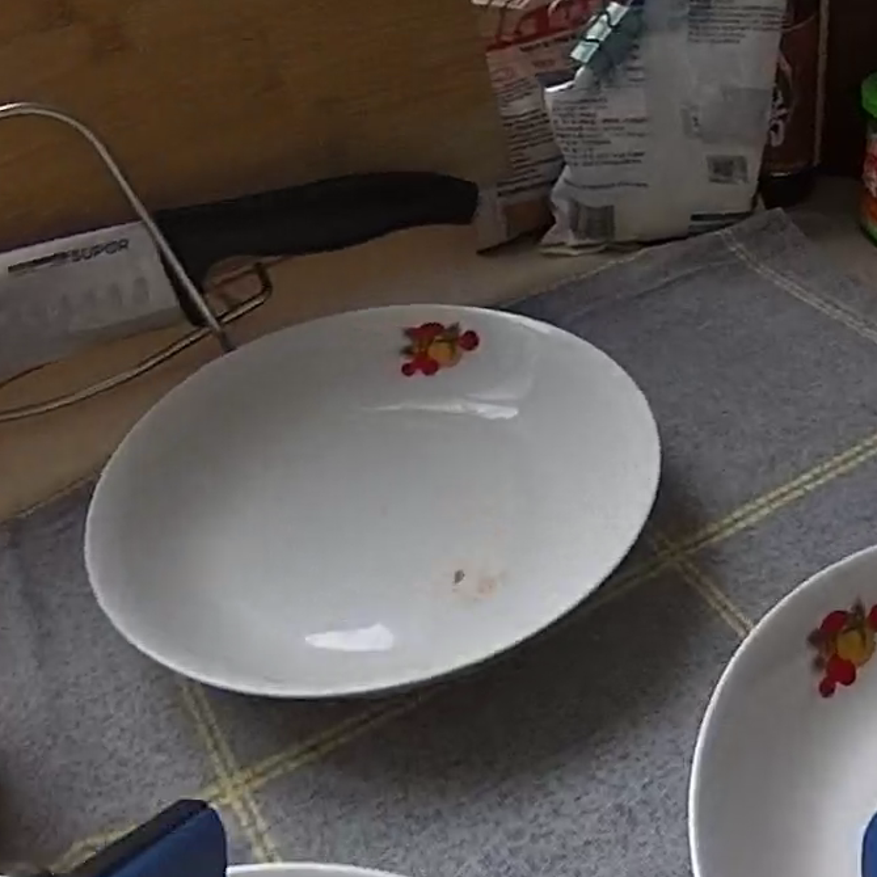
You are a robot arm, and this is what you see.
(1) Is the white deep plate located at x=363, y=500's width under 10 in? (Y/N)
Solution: Y
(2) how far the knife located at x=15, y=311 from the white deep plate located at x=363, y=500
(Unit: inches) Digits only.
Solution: 6
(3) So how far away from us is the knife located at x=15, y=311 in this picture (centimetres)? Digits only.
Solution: 31
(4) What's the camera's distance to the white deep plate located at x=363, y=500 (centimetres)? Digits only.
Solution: 33
